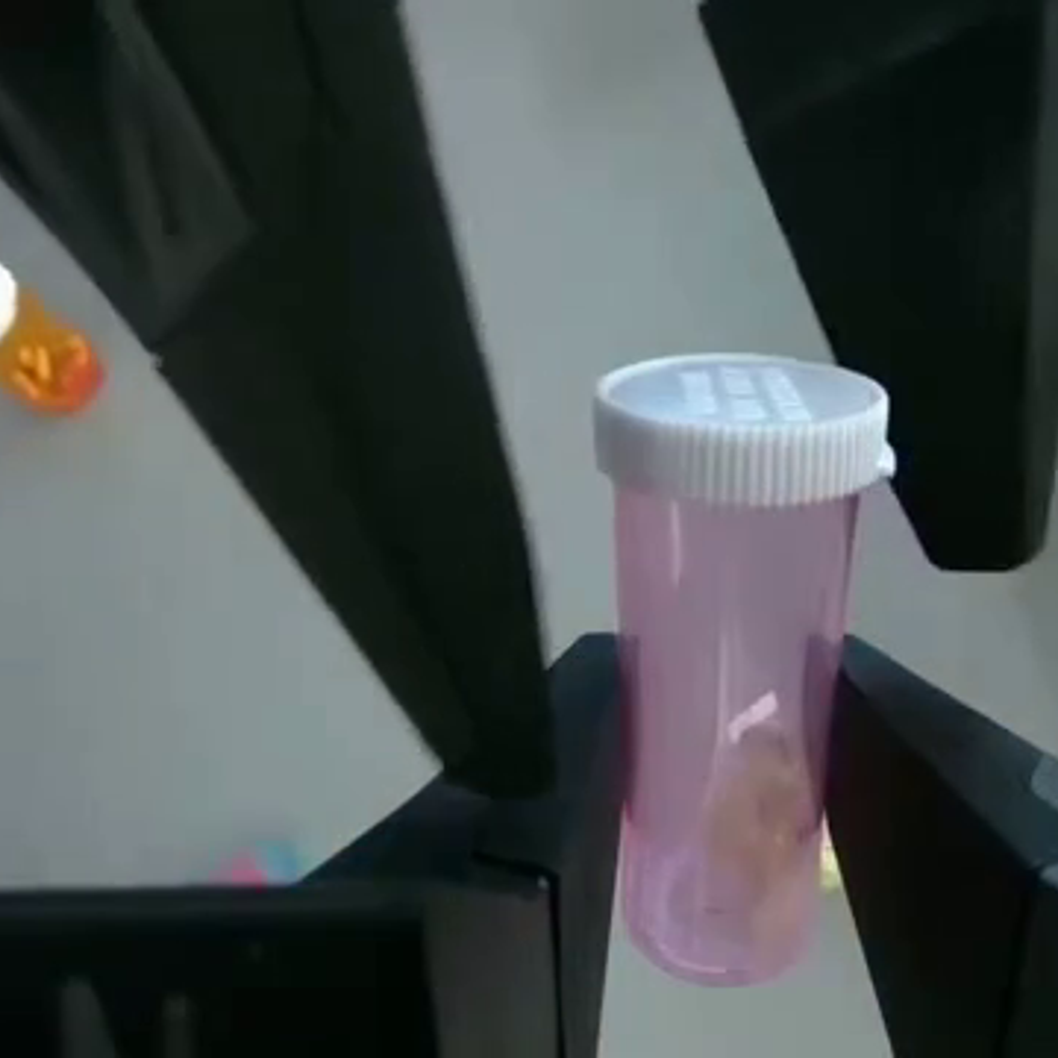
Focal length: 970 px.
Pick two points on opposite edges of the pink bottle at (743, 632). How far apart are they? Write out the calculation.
True size ~ 6.7 cm
Endpoints: (743, 354), (743, 983)
Apparent size = 983 - 354 = 629 px
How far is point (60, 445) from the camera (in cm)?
42.9
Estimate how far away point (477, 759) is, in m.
0.07
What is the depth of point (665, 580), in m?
0.09
